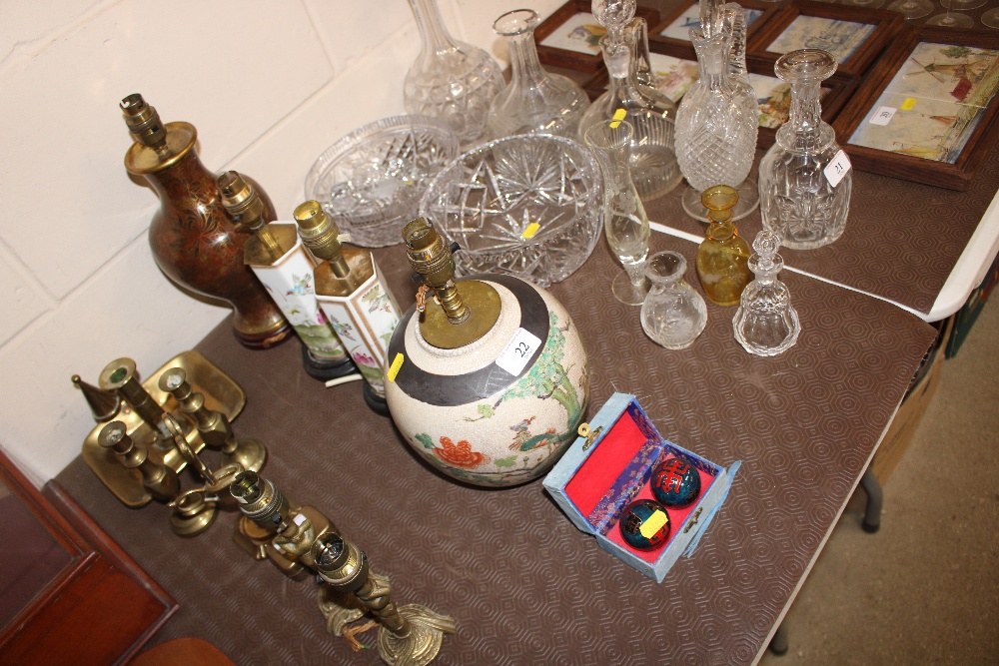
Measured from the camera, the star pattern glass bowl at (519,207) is 120 centimetres away.
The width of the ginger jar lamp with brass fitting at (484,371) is 18 centimetres.
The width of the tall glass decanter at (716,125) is 9 centimetres.
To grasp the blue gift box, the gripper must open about 11 centimetres.
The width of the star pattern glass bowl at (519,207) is 22 centimetres.
